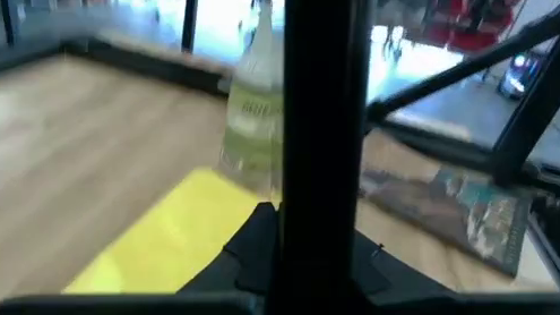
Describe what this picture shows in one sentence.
A blurry close-up view past black bars shows a wooden surface with a bottle, a flat yellow item and a flat item with a dark, multicoloured picture on it.

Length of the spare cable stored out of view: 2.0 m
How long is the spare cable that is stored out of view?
2.0 m

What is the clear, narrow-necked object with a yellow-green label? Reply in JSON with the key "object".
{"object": "bottle"}

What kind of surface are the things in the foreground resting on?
They are resting on a light brown, wood-look surface.

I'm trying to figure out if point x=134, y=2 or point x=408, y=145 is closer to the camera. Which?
Point x=408, y=145.

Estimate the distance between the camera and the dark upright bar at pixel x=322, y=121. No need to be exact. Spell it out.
Five centimetres.

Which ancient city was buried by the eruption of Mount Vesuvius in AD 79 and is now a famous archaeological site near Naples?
The city was Pompeii.

